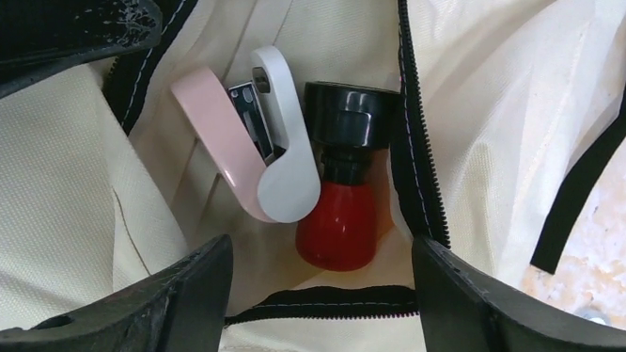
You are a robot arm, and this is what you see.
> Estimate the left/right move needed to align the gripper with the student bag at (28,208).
The lateral offset of the student bag at (28,208) from the gripper fingertips is 0.103 meters to the left.
